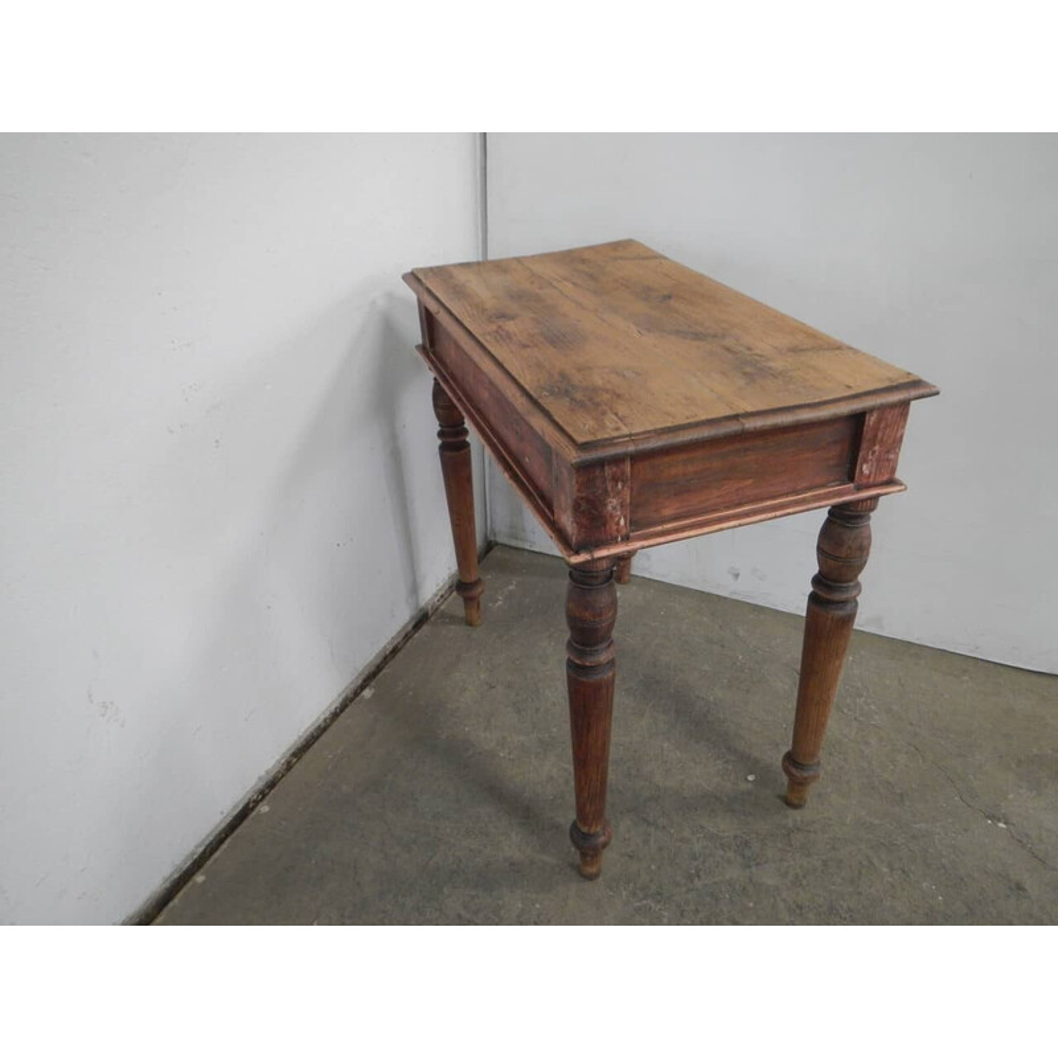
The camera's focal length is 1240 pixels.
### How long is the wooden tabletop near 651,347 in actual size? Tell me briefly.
Estimated 0.93 metres.

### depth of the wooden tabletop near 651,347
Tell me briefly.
I'd say 2.19 metres.

